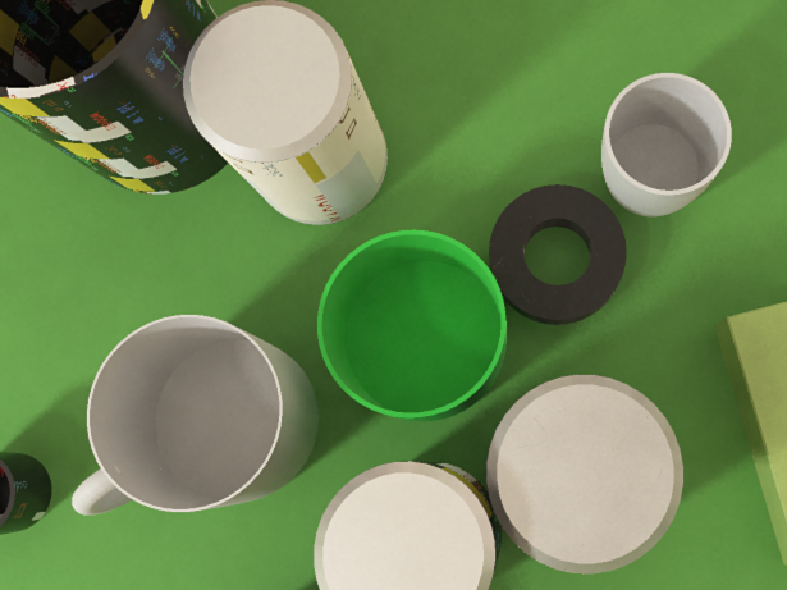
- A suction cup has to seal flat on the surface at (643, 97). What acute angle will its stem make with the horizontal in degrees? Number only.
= 2
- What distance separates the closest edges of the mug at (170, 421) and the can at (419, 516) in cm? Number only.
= 3.4
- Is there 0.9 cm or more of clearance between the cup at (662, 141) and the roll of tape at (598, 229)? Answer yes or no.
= No.
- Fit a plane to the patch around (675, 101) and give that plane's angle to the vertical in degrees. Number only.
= 3
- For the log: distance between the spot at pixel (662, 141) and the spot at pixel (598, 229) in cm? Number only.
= 5.8
